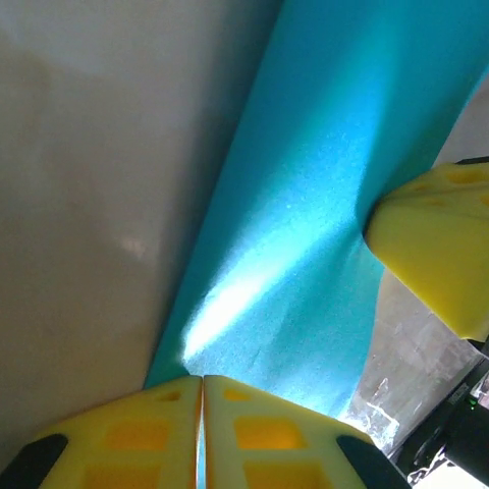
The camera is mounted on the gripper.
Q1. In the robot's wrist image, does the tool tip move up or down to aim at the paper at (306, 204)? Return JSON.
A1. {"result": "up"}

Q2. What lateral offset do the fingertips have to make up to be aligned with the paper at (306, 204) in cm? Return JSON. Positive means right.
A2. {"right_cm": 2.3}

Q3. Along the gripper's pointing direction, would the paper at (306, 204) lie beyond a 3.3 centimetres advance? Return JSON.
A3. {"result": false}

